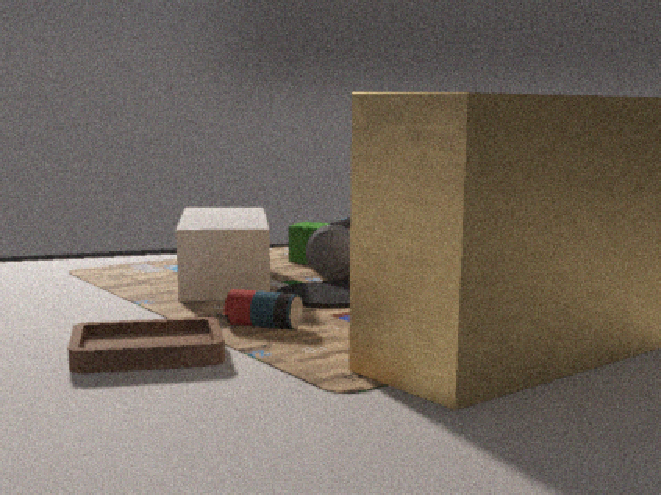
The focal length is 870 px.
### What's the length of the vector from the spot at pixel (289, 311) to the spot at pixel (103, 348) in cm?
13.8

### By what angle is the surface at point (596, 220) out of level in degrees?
90

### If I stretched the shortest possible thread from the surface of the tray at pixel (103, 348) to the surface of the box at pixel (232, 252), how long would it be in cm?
10.9

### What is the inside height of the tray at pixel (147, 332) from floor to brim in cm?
0.8

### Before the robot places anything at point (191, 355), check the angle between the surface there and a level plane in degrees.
90

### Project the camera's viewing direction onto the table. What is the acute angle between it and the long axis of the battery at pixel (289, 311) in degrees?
71

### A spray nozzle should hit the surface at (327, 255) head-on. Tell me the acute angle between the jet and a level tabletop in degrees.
0

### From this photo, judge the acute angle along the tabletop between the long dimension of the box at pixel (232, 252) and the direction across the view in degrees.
84

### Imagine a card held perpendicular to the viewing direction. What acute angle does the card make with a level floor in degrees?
81

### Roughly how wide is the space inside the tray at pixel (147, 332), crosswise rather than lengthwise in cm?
5.8

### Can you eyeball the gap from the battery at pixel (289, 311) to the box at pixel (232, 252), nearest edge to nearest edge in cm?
6.5

